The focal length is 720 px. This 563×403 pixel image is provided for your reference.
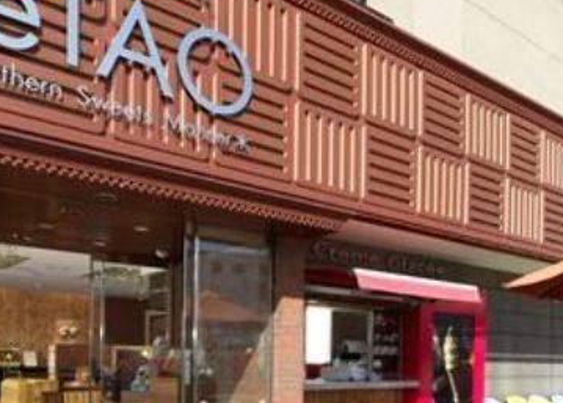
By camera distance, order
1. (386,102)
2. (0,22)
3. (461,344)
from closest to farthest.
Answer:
(0,22) → (386,102) → (461,344)

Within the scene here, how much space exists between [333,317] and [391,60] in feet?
11.1

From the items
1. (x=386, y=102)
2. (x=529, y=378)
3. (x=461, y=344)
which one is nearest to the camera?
(x=386, y=102)

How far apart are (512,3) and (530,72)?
1244 mm

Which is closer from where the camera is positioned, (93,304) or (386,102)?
(386,102)

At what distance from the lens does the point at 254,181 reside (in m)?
6.99

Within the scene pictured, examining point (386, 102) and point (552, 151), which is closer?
point (386, 102)

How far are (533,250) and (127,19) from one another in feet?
23.6

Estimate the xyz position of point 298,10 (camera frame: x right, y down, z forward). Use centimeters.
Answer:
(20, -195, 767)

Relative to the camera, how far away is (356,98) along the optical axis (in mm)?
8223

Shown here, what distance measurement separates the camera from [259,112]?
283 inches

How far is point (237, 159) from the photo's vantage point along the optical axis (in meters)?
6.91

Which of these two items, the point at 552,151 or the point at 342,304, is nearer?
the point at 342,304

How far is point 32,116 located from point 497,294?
858cm

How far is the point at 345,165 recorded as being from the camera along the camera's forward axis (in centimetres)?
800

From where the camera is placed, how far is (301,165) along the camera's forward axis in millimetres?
7507

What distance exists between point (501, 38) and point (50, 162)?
8.95 meters

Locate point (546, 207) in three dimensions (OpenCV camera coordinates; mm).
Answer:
(4256, 93, 11266)

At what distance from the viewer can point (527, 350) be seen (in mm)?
12276

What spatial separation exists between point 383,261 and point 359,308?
763 millimetres

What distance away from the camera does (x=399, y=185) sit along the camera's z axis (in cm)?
863

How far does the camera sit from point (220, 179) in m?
6.68

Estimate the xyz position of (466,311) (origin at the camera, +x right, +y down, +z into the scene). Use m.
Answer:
(2.73, 1.62, 10.35)
